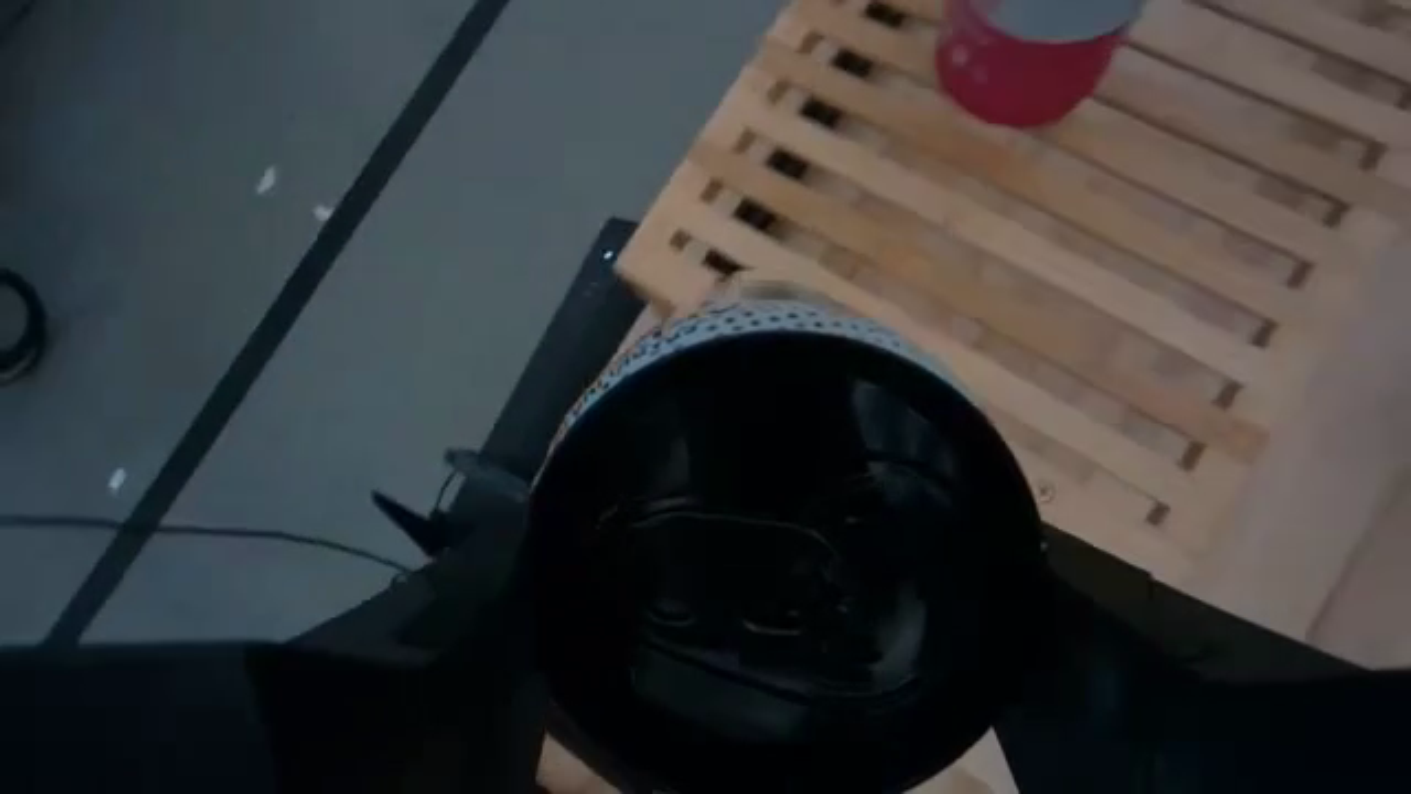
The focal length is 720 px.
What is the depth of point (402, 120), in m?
1.528
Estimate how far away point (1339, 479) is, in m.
0.400
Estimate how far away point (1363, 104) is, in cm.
27.1
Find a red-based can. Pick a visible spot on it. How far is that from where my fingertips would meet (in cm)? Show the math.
Where the fingertips would meet: pixel (776, 529), depth ≈ 11.0 cm
Red-based can: pixel (1026, 51), depth ≈ 24.1 cm
Forward = object depth - fingertip depth = 24.1 - 11.0 = 13.1 cm
Right of the fingertips ≈ 9.8 cm
Down from the fingertips ≈ -13.9 cm
Total distance = √(forward² + right² + down²) = √(13.1² + 9.8² + (-13.9)²) = 21.5 cm
